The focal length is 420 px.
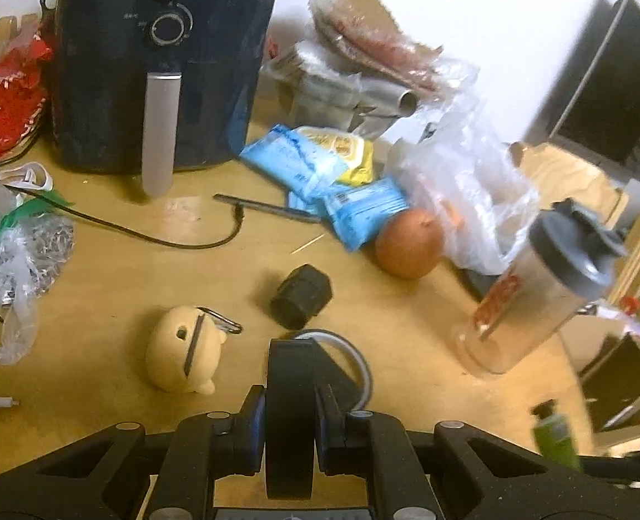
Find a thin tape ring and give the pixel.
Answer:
(359,362)

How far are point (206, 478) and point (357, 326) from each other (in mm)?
247

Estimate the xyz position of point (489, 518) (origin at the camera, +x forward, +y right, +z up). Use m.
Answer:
(0.057, 0.030, -0.042)

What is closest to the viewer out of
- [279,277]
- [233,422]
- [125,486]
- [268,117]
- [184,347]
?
[125,486]

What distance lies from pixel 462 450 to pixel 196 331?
0.180m

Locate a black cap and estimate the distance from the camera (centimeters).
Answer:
[301, 295], 27.7 centimeters

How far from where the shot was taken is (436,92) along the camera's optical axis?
0.373m

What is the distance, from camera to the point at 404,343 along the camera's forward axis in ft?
1.038

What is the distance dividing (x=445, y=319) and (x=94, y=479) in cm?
32.5

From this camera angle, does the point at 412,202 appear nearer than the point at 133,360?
No

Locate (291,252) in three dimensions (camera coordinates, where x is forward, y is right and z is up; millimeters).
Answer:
(343, -23, 6)

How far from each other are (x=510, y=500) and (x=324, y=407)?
0.060 meters

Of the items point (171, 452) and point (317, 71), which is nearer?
point (171, 452)

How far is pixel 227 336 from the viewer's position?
27.0 centimetres

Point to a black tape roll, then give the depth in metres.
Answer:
[288, 420], 0.114 metres

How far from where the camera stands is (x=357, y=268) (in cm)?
35.5

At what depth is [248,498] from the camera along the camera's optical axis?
0.200m

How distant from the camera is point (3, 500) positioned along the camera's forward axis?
5.1cm

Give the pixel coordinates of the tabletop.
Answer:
(116,298)

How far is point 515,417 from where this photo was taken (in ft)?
1.003

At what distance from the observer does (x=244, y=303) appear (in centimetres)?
29.4
